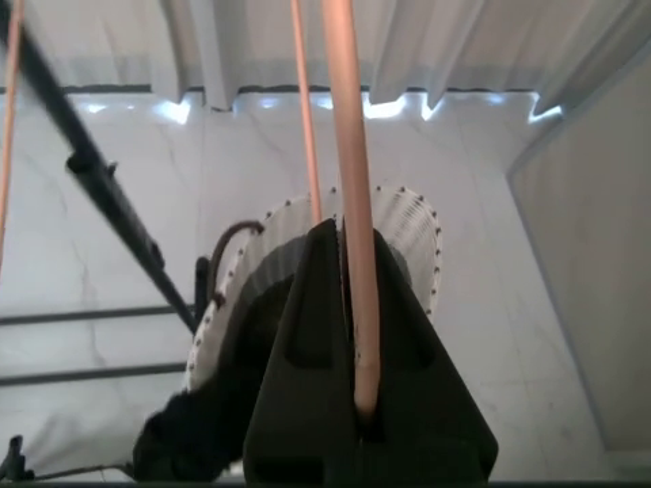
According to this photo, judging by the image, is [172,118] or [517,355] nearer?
[517,355]

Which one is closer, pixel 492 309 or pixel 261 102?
pixel 492 309

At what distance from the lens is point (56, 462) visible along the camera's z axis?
91.0 cm

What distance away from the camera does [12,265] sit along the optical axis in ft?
3.499

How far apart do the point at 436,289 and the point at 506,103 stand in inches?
41.36

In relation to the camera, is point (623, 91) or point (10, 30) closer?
point (10, 30)

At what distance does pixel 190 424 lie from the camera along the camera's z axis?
1.813ft

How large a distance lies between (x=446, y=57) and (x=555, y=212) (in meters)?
0.529

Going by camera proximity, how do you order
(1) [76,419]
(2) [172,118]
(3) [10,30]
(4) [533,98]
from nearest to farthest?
(3) [10,30], (1) [76,419], (2) [172,118], (4) [533,98]

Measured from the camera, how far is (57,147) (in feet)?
3.993

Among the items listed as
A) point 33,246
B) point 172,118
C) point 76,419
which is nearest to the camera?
point 76,419

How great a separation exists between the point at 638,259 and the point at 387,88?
0.804m

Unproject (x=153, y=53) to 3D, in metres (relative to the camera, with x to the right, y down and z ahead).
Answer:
(-0.465, -0.516, 1.160)

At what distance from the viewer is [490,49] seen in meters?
1.318

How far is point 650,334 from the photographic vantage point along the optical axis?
953 millimetres

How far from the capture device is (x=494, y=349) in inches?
44.56

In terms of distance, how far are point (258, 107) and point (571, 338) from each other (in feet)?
3.583

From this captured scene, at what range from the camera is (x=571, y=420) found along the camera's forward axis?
3.557 ft

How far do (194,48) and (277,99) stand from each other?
0.298 meters

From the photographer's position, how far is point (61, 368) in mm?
985

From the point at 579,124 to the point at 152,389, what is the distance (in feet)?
4.017

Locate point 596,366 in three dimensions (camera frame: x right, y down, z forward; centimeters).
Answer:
(65.4, 29.8, 108.3)

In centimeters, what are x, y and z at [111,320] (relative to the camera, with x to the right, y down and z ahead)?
(-52.2, 18.8, 104.3)
